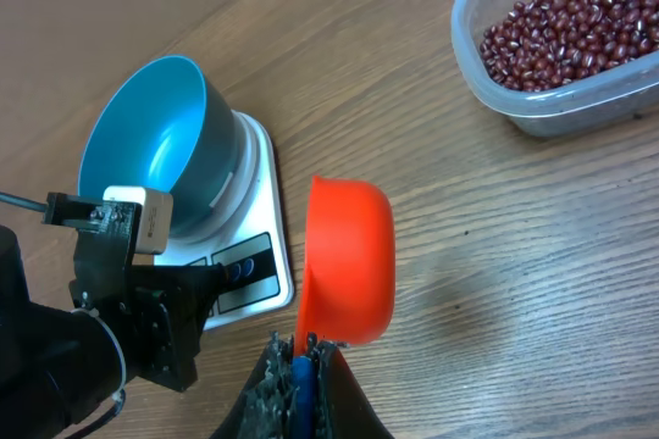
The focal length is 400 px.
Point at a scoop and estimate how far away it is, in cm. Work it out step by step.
Position in the image: (345, 311)
Edge pixels: (305, 265), (394, 274)
Size in the image = sqrt((394 - 305)**2 + (274 - 265)**2) = 89 px
Real size ~ 2.6 cm
Depth = focal length * real size / size in the image = 400 * 2.6 / 89 = 11.7 cm
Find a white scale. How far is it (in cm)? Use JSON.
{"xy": [237, 238], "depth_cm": 35.7}
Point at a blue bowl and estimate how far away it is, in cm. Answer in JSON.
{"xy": [164, 142], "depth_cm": 41.7}
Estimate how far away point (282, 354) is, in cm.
8.1
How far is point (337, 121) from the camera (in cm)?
36.9
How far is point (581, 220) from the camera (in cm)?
24.2
